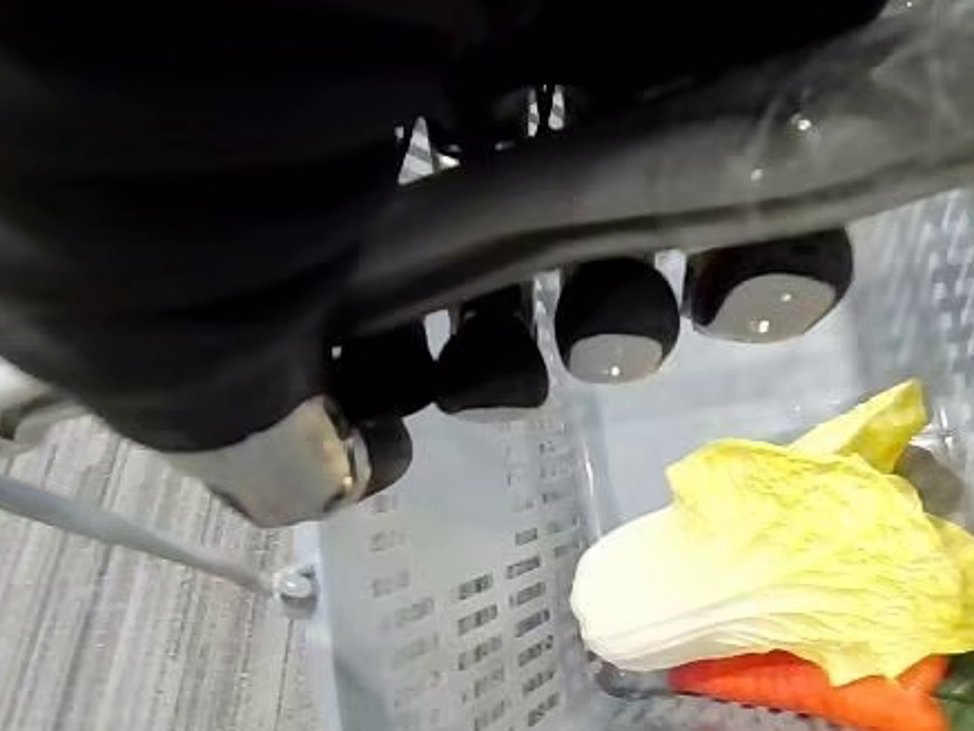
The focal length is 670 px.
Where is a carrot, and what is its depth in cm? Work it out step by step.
Location: (890, 709)
Endpoints: (709, 696), (936, 700)
Span in pixels = sqrt((936 - 709)**2 + (700 - 696)**2) = 227 px
Real span ~ 9.4 cm
Distance = focal length * real span / span in pixels = 670 * 9.4 / 227 = 27.7 cm
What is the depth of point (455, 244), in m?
0.078
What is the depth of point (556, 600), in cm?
33.1
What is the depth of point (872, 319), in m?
0.323
